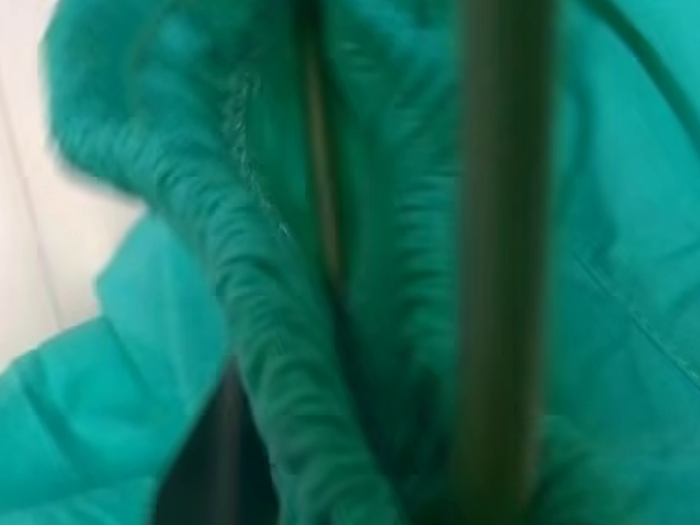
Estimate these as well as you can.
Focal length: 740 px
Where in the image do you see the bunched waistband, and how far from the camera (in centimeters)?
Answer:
<295, 360>, 6 cm
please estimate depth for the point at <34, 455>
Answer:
12 cm
